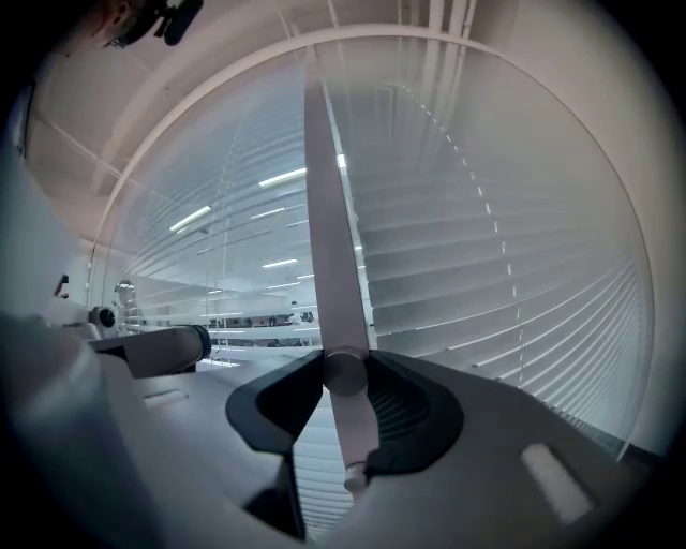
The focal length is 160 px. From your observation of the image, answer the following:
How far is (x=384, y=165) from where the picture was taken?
17.9 centimetres

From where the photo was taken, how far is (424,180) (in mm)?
170

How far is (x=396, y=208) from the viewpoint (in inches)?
6.60

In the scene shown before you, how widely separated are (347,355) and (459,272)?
0.14 m

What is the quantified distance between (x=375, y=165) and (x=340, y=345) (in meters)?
0.20

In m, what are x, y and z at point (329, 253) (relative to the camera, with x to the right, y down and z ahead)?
(-0.011, -0.014, 0.117)

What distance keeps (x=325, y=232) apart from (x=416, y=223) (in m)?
0.10

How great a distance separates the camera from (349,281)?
112mm

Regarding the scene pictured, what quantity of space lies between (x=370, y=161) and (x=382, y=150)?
0.088 feet

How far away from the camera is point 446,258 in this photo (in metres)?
0.15

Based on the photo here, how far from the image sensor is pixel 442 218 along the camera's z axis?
6.31 inches

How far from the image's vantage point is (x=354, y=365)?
0.10 metres

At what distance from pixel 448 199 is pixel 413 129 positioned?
0.13 m

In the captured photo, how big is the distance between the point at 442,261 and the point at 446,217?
5.3 cm

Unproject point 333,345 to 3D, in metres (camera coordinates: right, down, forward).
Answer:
(-0.007, 0.050, 0.104)

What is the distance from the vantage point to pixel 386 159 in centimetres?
18.0

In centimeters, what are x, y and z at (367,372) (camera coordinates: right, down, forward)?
(1.5, 6.5, 9.5)

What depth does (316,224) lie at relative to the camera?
0.12 meters
